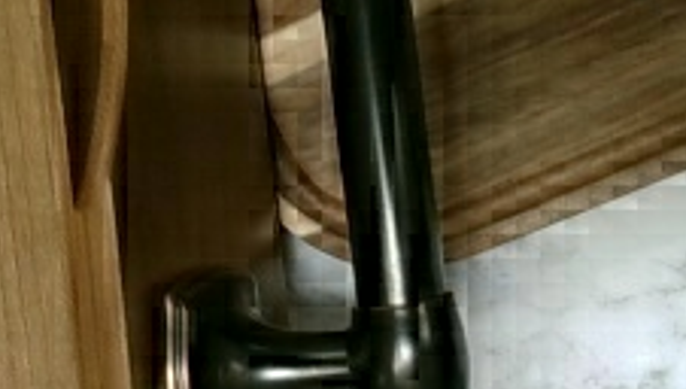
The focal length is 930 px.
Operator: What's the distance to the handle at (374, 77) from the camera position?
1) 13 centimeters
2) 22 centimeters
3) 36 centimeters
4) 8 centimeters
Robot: 2
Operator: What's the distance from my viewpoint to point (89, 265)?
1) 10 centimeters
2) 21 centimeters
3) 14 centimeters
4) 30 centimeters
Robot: 2
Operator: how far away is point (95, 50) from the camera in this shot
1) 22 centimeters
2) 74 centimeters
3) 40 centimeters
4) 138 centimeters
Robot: 1
